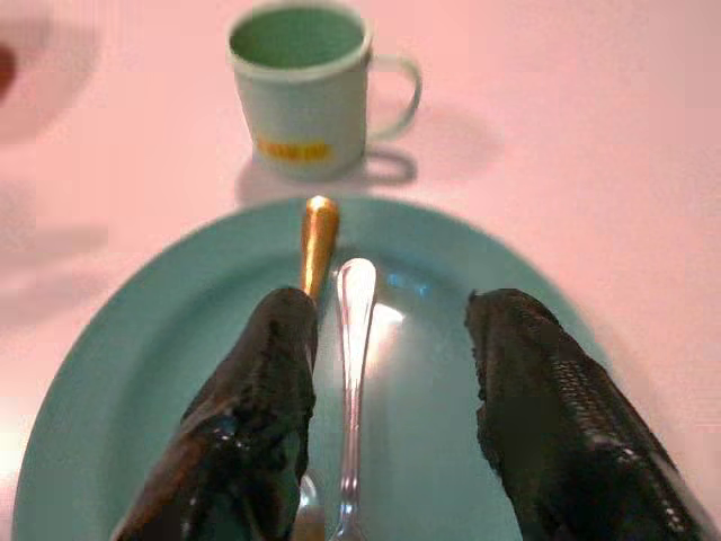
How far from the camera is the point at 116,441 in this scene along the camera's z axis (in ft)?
0.601

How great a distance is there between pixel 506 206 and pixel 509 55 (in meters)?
0.163

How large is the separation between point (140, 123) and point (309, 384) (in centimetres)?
30.1

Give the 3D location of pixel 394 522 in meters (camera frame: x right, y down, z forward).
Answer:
(0.013, 0.100, 0.177)

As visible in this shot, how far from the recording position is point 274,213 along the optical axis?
0.229 m

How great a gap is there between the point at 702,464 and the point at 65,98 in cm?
43.7

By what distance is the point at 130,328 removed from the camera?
201mm

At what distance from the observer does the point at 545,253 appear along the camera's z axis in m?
0.253

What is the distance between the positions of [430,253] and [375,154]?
0.103 m

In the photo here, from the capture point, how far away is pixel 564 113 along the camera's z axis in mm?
324

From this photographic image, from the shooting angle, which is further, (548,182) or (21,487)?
(548,182)

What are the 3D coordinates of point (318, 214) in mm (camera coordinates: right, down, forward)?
(-22, -25, 228)

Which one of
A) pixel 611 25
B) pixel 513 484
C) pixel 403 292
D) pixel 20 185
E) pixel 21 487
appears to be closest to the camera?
pixel 513 484

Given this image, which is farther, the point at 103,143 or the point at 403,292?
the point at 103,143

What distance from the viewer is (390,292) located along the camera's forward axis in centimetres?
22.5

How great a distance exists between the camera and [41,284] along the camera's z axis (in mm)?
242

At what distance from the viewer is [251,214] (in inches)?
8.98

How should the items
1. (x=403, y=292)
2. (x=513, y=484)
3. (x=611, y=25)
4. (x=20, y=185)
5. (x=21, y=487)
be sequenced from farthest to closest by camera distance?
(x=611, y=25)
(x=20, y=185)
(x=403, y=292)
(x=21, y=487)
(x=513, y=484)

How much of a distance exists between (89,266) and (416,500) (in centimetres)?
20.5

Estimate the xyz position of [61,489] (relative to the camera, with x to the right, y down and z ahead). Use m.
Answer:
(-0.110, 0.082, 0.167)

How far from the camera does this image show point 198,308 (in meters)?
0.215

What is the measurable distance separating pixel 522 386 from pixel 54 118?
366 millimetres

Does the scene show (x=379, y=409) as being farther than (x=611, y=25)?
No
